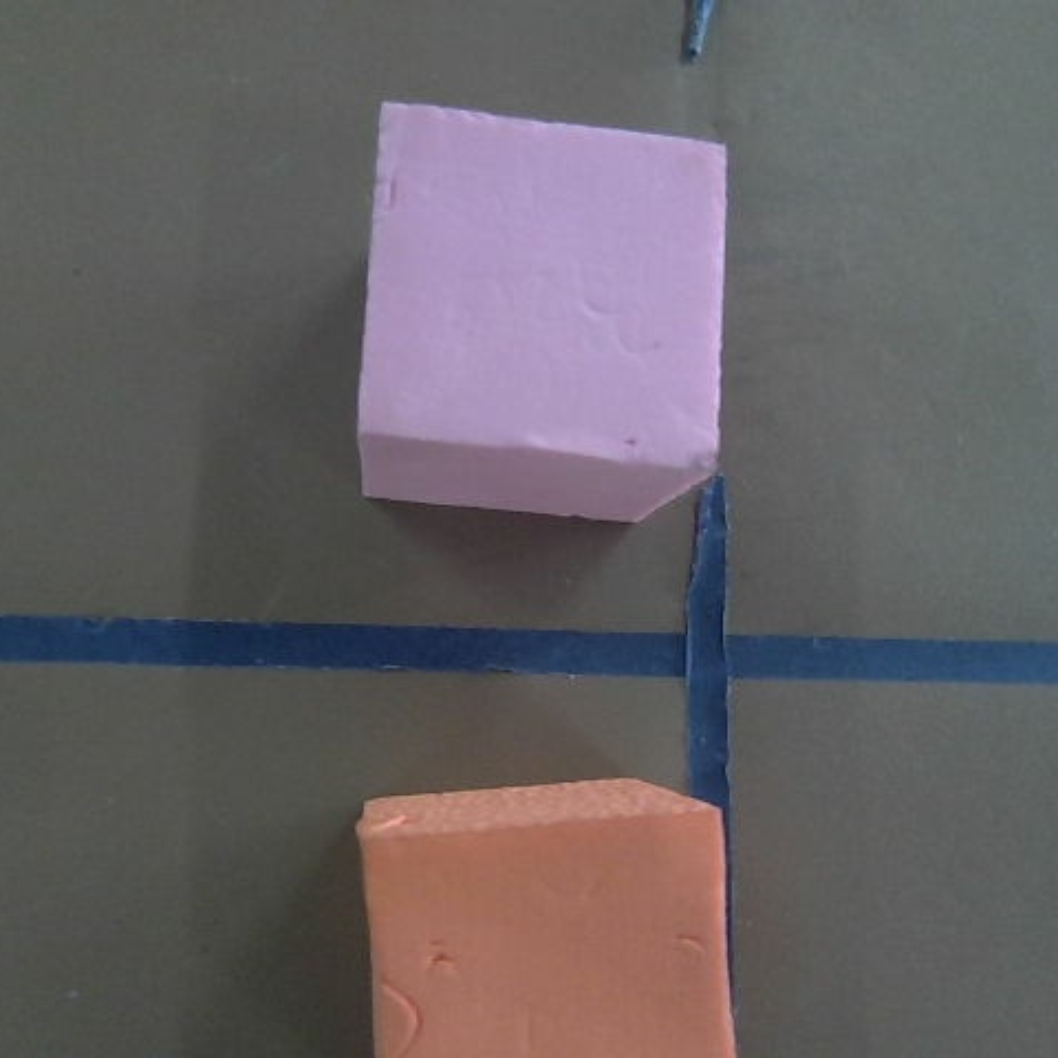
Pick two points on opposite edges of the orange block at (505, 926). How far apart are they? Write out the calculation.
Real size: about 5.6 cm
Endpoints: (372, 933), (724, 916)
Apparent size = sqrt((724 - 372)^2 + (933 - 916)^2) = 352 px
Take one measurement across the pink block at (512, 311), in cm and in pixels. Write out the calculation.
Real size: about 6.1 cm
Endpoints: (368, 300), (719, 329)
Apparent size = sqrt((719 - 368)^2 + (329 - 300)^2) = 352 px
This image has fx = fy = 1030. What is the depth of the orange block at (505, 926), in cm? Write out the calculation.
Distance from the camera = focal length * real size / apparent size = 1030 * 5.6 / 352 = 16.4 cm
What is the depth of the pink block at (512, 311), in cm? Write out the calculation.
Distance from the camera = focal length * real size / apparent size = 1030 * 6.1 / 352 = 17.8 cm
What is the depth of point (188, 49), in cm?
23.6
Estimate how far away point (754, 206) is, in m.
0.249
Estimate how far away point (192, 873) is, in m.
0.211
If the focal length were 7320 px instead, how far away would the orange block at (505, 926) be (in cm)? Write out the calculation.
Distance from the camera = focal length * real size / apparent size = 7320 * 5.6 / 352 = 116.5 cm
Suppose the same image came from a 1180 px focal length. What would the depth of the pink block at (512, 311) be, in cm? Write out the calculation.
Distance from the camera = focal length * real size / apparent size = 1180 * 6.1 / 352 = 20.4 cm
